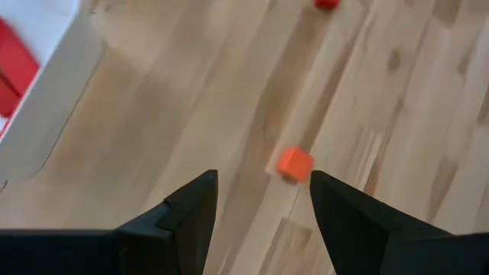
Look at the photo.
Taking min over x of the image's centre point and the white bin at <50, 23>, which would be picked, the centre or the object?

The object.

Which direction, right or left, would a camera pan that heads away from the white bin at <50, 23>?

Right.

Turned upside down, would this picture show the coral orange cube at <296, 161> on the gripper's right?

No.

